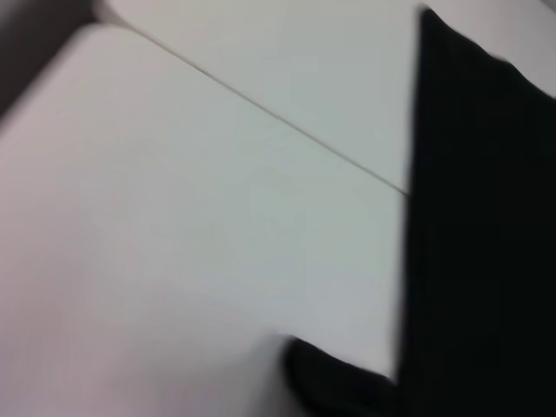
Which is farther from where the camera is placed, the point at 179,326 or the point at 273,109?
the point at 273,109

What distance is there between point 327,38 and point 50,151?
278mm

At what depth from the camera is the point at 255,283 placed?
29.5 centimetres

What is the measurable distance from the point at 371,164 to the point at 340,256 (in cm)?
9.8

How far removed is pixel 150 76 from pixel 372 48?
24.3 centimetres

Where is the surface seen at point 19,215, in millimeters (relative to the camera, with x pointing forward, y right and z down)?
(247, -117, 2)

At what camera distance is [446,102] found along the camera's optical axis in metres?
0.51

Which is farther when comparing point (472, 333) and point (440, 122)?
point (440, 122)

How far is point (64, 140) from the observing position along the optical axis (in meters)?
0.28

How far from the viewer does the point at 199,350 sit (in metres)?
0.26

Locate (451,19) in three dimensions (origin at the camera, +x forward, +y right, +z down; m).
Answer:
(0.613, 0.205, -0.221)

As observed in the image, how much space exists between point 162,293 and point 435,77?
0.38 meters

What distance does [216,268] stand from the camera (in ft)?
0.94

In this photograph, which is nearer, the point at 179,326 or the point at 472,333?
the point at 179,326

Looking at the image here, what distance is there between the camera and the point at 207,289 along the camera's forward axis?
0.28m

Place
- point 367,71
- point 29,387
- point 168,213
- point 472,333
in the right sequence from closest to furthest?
point 29,387 < point 168,213 < point 472,333 < point 367,71

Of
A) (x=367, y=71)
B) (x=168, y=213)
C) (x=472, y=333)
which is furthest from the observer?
(x=367, y=71)

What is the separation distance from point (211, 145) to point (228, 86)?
0.06 meters

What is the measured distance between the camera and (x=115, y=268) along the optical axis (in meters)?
0.26

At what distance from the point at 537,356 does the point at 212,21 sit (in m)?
0.34

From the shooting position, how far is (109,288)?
0.824ft

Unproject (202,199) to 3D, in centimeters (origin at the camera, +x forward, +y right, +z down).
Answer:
(30.6, -4.0, -0.7)

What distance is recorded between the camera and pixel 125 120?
30.5 centimetres
